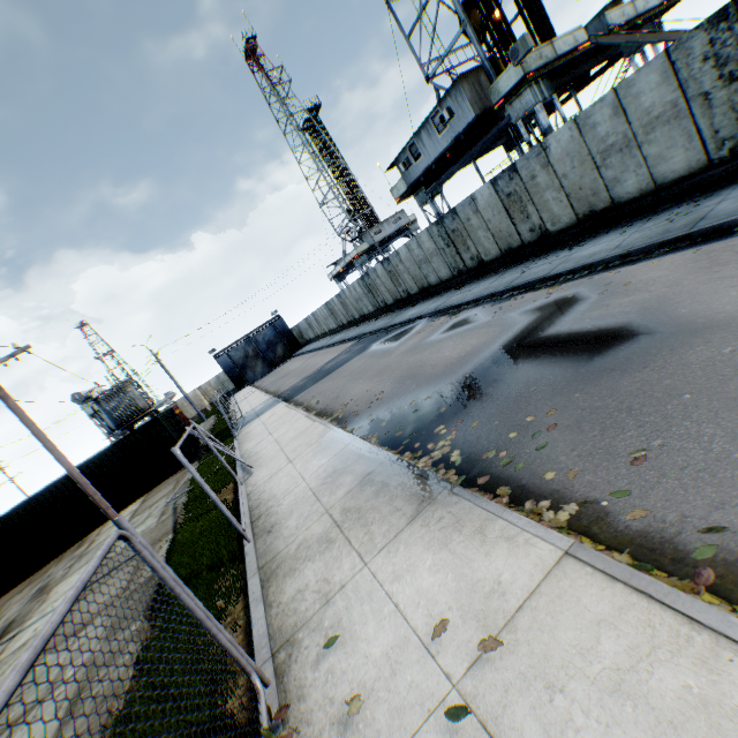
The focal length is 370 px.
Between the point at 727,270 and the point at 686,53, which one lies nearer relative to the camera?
the point at 727,270

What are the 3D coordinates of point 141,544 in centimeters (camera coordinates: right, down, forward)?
(-197, 152, 320)

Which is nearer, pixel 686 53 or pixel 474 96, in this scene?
pixel 686 53

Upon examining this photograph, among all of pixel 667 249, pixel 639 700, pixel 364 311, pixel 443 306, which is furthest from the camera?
pixel 364 311

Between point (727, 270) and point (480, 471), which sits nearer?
point (480, 471)

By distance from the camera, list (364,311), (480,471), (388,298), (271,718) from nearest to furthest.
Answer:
(271,718) → (480,471) → (388,298) → (364,311)

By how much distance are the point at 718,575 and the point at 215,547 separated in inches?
301

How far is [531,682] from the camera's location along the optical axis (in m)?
2.42

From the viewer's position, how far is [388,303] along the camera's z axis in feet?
89.1

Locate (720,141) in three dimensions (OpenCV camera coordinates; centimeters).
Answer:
(827, -537, 870)

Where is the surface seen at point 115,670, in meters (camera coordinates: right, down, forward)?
(-3.81, 4.54, 5.55)

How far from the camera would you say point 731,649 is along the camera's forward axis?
2023mm

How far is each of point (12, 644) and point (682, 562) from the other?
48.7 ft

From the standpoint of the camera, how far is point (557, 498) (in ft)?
12.7

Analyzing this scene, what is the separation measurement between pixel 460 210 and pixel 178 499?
16333mm

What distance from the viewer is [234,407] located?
1316 inches

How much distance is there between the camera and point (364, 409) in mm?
10547

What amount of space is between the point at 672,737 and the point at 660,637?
50 cm

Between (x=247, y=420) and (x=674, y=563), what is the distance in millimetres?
20777

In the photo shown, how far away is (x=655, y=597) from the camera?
243 cm

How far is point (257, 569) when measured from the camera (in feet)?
18.9

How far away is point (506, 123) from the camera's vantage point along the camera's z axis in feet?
57.7

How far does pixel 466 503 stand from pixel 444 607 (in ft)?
4.11
